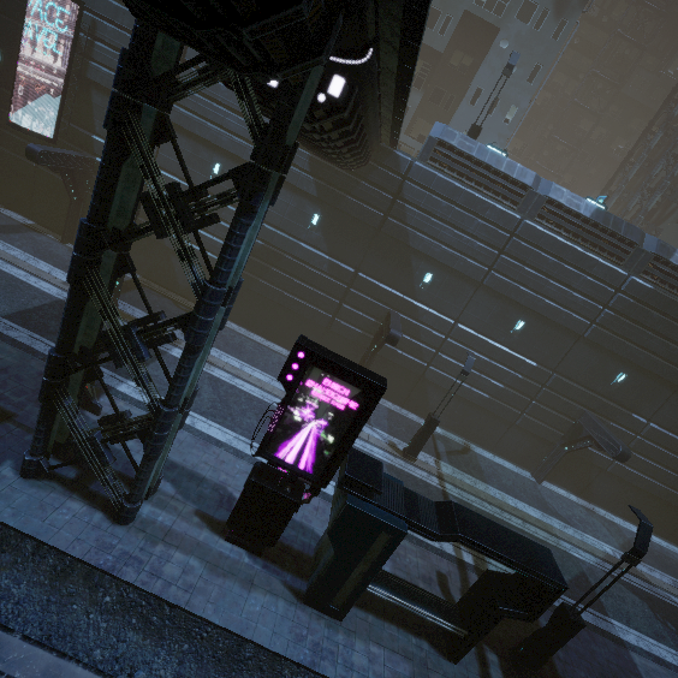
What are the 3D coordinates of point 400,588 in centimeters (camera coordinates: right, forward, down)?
(170, 1075, 685)

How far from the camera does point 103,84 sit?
18.7m

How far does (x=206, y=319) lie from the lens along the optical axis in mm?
7483

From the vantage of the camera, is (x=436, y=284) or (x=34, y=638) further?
(x=436, y=284)

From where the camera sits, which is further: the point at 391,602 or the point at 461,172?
the point at 461,172

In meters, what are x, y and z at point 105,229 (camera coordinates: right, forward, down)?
(-4.58, 7.42, -2.16)

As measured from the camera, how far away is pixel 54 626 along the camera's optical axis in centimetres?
802

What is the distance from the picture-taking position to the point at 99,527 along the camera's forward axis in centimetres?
922

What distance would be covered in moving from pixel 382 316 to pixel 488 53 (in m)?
23.0

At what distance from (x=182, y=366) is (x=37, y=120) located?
68.1 ft

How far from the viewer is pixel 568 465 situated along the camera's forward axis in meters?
22.9

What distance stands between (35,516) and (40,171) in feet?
65.0

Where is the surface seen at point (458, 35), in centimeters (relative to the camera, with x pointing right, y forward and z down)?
(989, 3150, -2517)

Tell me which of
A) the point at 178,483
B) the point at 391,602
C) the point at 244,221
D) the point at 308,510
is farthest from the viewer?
the point at 308,510

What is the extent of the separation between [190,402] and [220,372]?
8010 mm

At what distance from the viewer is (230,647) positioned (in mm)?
8654

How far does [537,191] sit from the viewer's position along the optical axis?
18.9 m

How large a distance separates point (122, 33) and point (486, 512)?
91.7 feet

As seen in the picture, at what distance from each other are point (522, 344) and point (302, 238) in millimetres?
13095

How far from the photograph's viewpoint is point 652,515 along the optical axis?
23351mm

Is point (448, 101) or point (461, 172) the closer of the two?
point (461, 172)

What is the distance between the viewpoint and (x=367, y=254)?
20.2 metres

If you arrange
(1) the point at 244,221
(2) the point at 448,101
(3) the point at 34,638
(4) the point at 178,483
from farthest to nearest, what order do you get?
(2) the point at 448,101, (4) the point at 178,483, (3) the point at 34,638, (1) the point at 244,221
